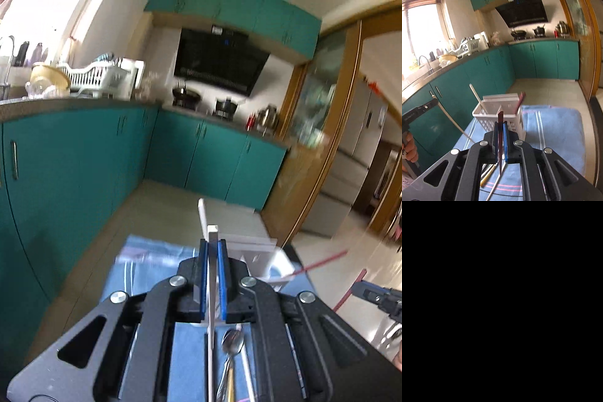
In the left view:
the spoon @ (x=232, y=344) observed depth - 27 centimetres
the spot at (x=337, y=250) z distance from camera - 172 centimetres
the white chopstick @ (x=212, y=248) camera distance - 12 centimetres
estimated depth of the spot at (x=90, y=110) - 59 centimetres
